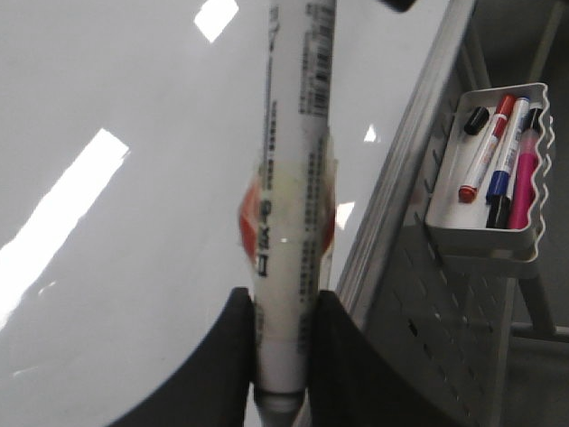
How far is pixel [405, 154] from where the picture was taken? Around 26.1 centimeters.
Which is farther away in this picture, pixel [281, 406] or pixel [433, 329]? Pixel [433, 329].
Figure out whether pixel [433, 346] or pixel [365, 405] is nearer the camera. Pixel [365, 405].
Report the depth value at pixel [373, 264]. Around 22.0 centimeters.
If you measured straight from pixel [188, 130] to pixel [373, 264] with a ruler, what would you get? Around 11.8 centimeters.
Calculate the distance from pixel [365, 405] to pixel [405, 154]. Around 21.1 centimeters.
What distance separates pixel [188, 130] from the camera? Around 23.4 centimeters.
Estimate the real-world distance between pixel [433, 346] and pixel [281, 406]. Around 35.8 centimeters.
